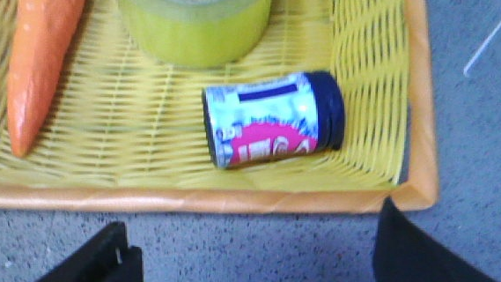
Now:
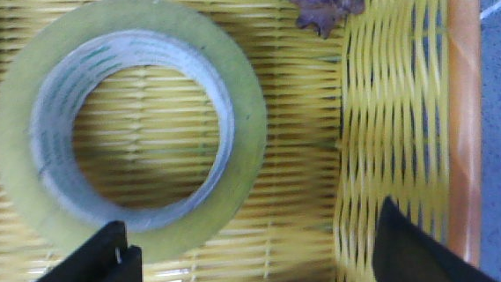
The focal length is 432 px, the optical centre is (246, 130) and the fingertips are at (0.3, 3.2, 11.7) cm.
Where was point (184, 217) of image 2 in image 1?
[223, 0]
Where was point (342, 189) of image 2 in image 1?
[335, 42]
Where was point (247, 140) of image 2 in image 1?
out of view
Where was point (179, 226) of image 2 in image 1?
[220, 4]
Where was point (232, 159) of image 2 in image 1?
out of view
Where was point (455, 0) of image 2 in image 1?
out of view
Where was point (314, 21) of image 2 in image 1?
out of view
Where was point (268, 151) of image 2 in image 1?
[281, 18]
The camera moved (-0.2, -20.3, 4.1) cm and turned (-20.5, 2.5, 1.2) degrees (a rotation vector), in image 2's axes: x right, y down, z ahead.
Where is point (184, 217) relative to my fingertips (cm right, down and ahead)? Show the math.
Same point in image 1: (223, 0)
Lens distortion: small
Without the rotation = (223, 0) rotated by (20.5, -2.5, -1.2) degrees = (192, -199)
Parallax in y = -199 - 217 = -416 px
Pixels from centre = -199 - 130 = -329 px
Depth = (focal length · move down - pixels from centre · move ahead) / parallax = (432 · (-20.3) - (-329) · 4.1) / (-416) = (-8769.6 - (-1348.9)) / (-416) = -7420.7 / (-416) = 17.8 cm
Right of the camera = (x - centre x) · depth / focal length = (184 - 246) · 17.8 / 432 = -2.6 cm
Down from the camera = (y - centre y) · depth / focal length = (217 - 130) · 17.8 / 432 = 3.6 cm
From the fingertips = (right, down, depth) - fingertips = (-2.6, 3.6, 17.8) - (0.3, 3.2, 11.7) = (-2.9, 0.4, 6.1) cm
Between the fingers? no
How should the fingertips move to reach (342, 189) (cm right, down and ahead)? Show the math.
Same point in image 1: (335, 42)
Lens distortion: small
Without the rotation = (335, 42) rotated by (20.5, -2.5, -1.2) degrees = (324, -140)
Parallax in y = -140 - 189 = -329 px
Pixels from centre = -140 - 130 = -270 px
Depth = (focal length · move down - pixels from centre · move ahead) / parallax = (432 · (-20.3) - (-270) · 4.1) / (-329) = (-8769.6 - (-1107)) / (-329) = -7662.6 / (-329) = 23.3 cm
Right of the camera = (x - centre x) · depth / focal length = (342 - 246) · 23.3 / 432 = 5.2 cm
Down from the camera = (y - centre y) · depth / focal length = (189 - 130) · 23.3 / 432 = 3.2 cm
From the fingertips = (right, down, depth) - fingertips = (5.2, 3.2, 23.3) - (0.3, 3.2, 11.7) = (4.9, 0.0, 11.6) cm
Between the fingers? no
